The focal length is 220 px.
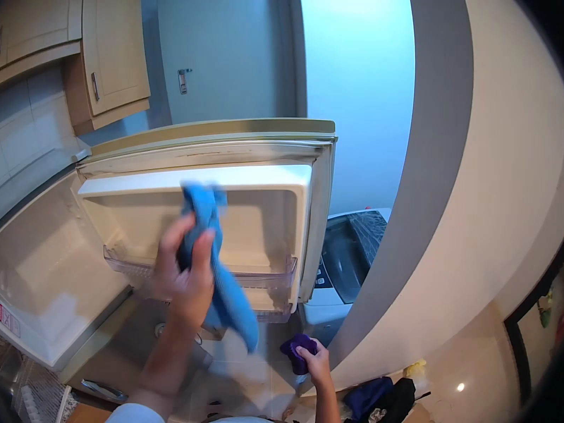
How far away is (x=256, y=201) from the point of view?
37.2cm

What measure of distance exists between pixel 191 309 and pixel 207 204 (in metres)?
0.121

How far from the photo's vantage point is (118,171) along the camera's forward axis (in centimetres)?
31.1

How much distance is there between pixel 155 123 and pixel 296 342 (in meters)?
1.259

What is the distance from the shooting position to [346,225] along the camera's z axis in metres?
0.933

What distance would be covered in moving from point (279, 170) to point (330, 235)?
672mm

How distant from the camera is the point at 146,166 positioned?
12.22 inches

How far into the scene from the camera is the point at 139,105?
0.660 meters

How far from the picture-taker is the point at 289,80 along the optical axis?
40.25 inches

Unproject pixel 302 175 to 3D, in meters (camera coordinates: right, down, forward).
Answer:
(0.029, -0.050, 0.296)

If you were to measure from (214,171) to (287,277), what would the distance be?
0.709ft

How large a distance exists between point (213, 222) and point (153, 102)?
1168mm

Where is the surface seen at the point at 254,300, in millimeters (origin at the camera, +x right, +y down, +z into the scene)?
(-67, 229, 516)

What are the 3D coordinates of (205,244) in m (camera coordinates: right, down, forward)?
(-0.074, 0.032, 0.200)

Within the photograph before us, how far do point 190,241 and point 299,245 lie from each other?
0.618 ft

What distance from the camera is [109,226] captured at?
1.220 feet

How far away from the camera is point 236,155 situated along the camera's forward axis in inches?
12.16

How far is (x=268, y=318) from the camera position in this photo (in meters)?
0.480
